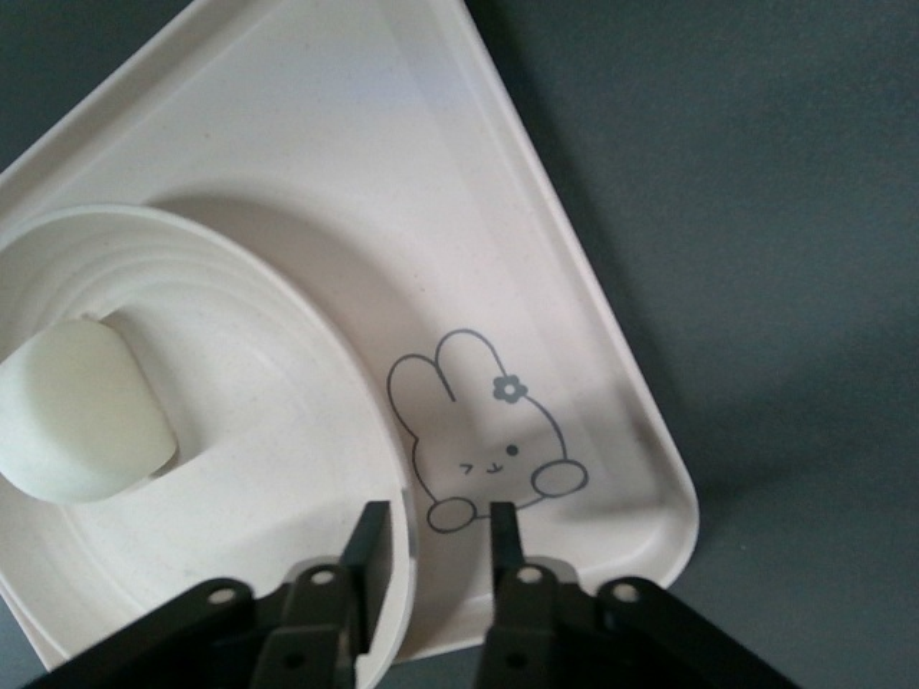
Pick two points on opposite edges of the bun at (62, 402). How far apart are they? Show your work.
Actual size ≈ 6.1 cm
Endpoints: (30, 337), (110, 497)
Size in the image = √((110 - 30)² + (497 - 337)²) = 179 px
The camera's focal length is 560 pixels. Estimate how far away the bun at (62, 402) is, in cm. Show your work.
Depth = focal length × actual size / size in the image = 560 × 6.1 / 179 = 19.1 cm
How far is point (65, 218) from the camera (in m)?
0.184
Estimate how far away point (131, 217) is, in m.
0.182
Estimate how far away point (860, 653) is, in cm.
16.6
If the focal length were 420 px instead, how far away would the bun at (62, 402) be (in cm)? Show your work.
Depth = focal length × actual size / size in the image = 420 × 6.1 / 179 = 14.3 cm
